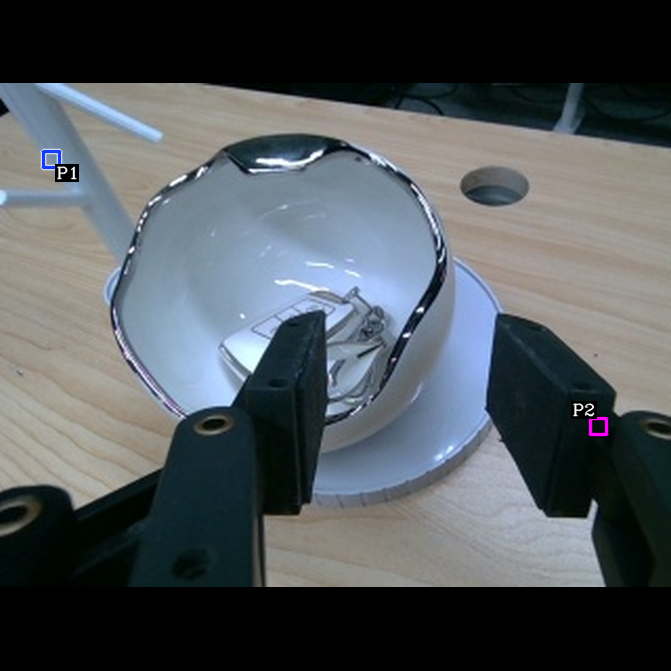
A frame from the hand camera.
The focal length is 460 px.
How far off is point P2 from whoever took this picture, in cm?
7.2 cm
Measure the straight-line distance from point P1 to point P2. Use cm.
25.8 cm
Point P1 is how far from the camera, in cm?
22.9 cm
